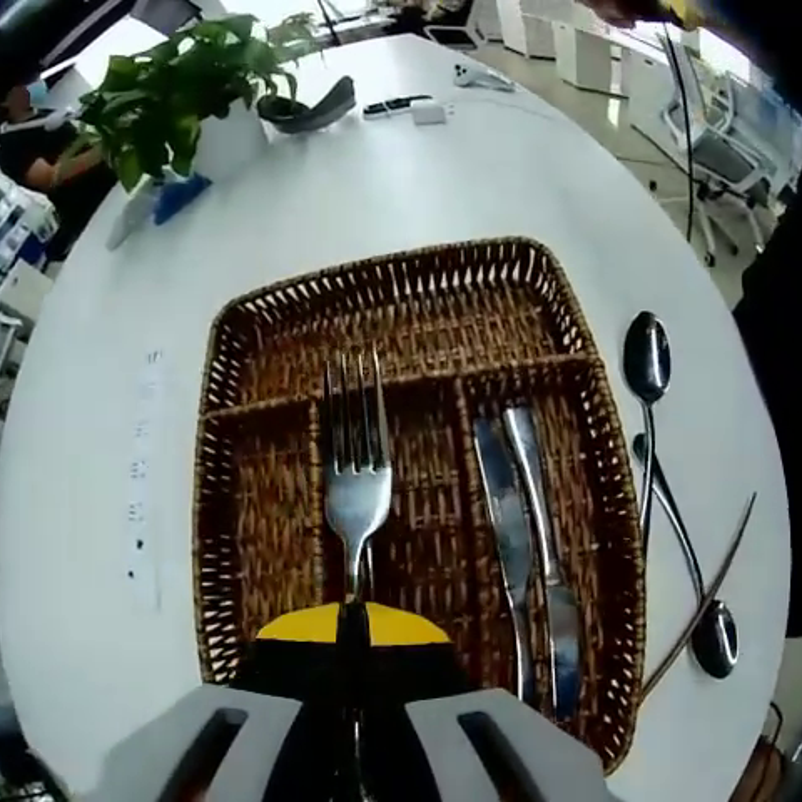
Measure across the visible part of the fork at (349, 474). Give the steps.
True size ≈ 2.6 cm
Edge pixels: (324, 475), (391, 473)
Apparent size = √((391 - 324)² + (475 - 473)²) = 67 px
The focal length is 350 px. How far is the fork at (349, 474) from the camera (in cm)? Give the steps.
Distance from the camera = focal length × true size / apparent size = 350 × 2.6 / 67 = 13.6 cm
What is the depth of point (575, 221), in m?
0.244
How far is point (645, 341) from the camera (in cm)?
17.9
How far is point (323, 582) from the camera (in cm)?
17.4
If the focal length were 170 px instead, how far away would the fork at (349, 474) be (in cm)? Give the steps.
Distance from the camera = focal length × true size / apparent size = 170 × 2.6 / 67 = 6.6 cm
